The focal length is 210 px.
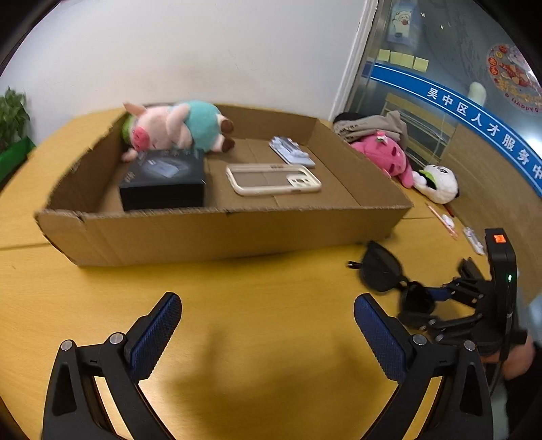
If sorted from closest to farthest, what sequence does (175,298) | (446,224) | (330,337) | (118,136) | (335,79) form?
(175,298)
(330,337)
(118,136)
(446,224)
(335,79)

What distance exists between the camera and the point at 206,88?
2.353 ft

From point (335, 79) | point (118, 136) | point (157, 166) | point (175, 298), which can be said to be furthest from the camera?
point (335, 79)

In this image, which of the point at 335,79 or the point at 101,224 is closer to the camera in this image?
the point at 101,224

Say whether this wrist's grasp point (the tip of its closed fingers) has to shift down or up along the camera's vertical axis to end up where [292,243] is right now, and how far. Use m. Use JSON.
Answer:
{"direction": "up", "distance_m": 0.024}

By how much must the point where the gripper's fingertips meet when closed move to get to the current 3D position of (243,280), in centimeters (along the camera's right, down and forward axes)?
(-2.5, 1.2, 7.2)

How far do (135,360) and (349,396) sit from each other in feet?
0.58

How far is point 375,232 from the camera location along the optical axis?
269mm

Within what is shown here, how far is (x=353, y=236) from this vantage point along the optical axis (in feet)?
0.84

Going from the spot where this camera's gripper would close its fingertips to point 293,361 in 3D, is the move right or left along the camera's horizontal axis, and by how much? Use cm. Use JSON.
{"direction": "right", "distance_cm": 2.2}

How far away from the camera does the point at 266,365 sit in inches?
5.81

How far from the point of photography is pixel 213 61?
2.065 feet

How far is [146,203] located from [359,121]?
2.401ft

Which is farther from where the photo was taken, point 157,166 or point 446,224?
point 446,224

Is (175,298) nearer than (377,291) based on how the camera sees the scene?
Yes

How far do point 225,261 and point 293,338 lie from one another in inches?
4.08

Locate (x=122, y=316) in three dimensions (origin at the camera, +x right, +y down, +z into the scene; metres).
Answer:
(-0.131, 0.075, 0.141)

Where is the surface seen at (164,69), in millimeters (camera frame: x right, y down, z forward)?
(-433, -678, 580)

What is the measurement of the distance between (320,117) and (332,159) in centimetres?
75.6

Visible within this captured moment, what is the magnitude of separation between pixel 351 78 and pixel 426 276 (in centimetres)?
108.7

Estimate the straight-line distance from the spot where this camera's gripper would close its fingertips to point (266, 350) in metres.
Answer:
0.07

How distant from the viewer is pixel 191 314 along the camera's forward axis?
0.16 metres

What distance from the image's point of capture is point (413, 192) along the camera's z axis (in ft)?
1.79

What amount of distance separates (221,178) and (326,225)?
0.19 metres

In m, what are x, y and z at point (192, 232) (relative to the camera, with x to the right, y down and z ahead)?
(-0.059, -0.001, 0.155)

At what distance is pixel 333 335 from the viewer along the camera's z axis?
0.18 m

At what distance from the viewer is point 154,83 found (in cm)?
60.8
